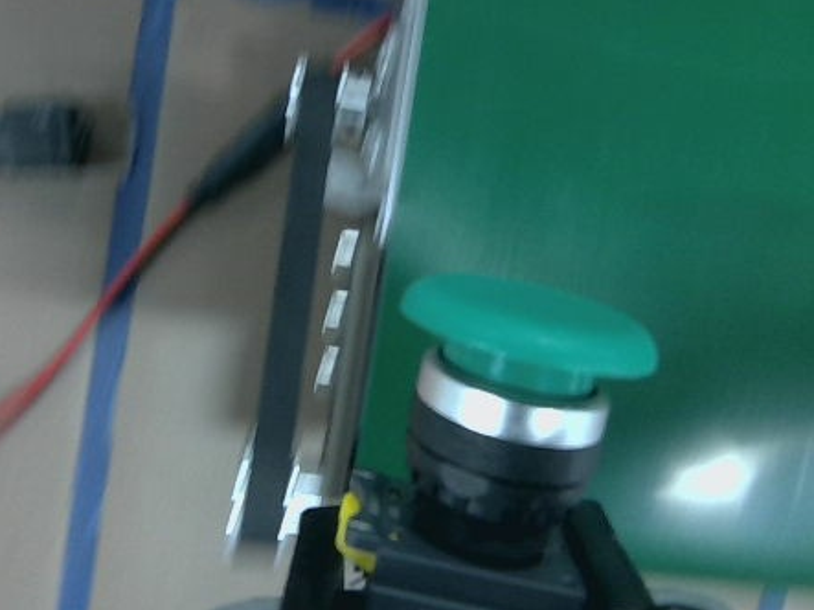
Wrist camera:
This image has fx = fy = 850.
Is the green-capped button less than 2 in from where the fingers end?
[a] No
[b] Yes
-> a
